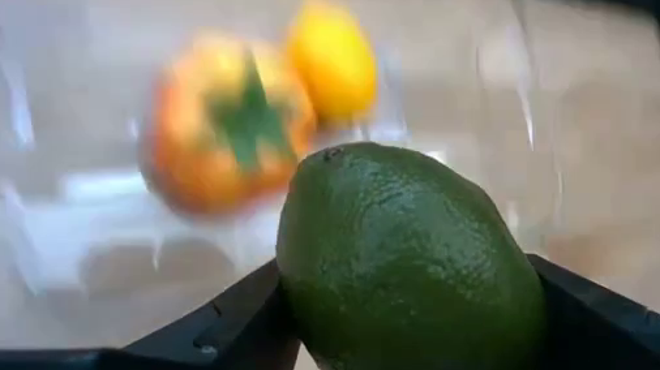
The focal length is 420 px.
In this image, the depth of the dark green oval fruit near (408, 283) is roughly 2.8 inches.
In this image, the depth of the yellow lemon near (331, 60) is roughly 9.2 inches.
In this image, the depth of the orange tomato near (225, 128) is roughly 7.7 inches.
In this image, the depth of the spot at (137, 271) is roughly 8.7 inches.
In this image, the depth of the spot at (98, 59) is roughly 9.1 inches.
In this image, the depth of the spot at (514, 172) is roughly 14.0 inches.
